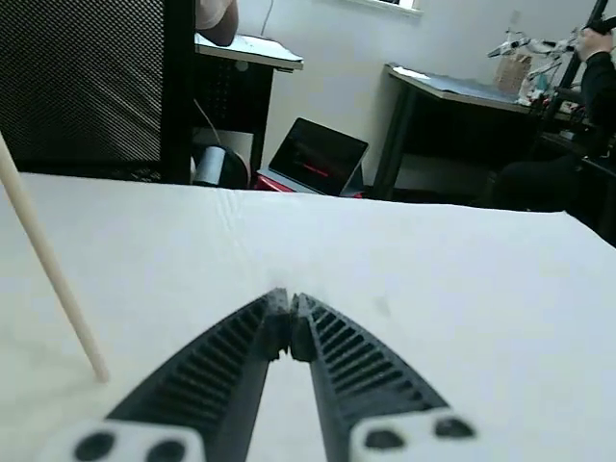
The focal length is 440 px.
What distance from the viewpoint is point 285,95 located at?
1.396 meters

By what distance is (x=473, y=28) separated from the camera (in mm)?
1404

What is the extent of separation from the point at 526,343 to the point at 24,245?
0.288 meters

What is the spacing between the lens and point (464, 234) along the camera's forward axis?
34.2 centimetres

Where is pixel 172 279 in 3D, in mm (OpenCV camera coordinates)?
(-73, 31, 246)

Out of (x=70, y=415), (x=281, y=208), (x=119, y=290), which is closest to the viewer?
(x=70, y=415)

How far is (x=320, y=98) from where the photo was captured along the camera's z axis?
1.431 meters

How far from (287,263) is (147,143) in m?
0.301

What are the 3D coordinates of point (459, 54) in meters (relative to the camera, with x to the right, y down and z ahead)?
(0.515, -0.561, 1.441)

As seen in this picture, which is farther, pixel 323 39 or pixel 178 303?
pixel 323 39

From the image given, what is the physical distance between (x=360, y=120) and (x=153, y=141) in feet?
3.623

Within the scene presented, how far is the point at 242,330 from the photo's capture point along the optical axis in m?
0.110

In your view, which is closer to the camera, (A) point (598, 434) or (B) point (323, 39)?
(A) point (598, 434)

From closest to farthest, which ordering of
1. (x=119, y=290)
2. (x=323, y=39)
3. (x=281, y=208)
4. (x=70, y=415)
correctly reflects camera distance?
(x=70, y=415)
(x=119, y=290)
(x=281, y=208)
(x=323, y=39)

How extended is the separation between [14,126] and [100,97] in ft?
0.312

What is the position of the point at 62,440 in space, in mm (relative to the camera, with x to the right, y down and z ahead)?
(-40, 36, 73)

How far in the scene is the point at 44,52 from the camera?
424 mm

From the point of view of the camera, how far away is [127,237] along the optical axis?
27.4 cm

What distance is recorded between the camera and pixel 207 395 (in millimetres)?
90

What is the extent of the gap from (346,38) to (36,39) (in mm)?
1085

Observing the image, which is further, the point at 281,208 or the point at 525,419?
the point at 281,208

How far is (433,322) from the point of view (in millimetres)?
247

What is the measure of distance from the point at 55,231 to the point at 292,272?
0.146 meters
